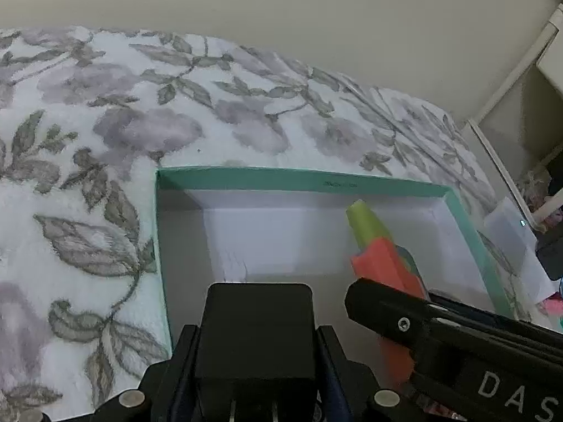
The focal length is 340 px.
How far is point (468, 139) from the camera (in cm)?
46.3
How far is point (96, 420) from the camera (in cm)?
6.4
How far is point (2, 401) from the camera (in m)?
0.105
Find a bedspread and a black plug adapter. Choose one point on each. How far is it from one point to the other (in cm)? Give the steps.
Bedspread: at (8, 153), depth ≈ 16.2 cm
Black plug adapter: at (254, 361), depth ≈ 9.4 cm
Offset in the image plane ≈ 17.5 cm
Depth offset = 16.2 - 9.4 = 6.8 cm
Distance = sqrt(offset in the image plane^2 + depth offset^2) = sqrt(17.5^2 + 6.8^2) = 18.8 cm
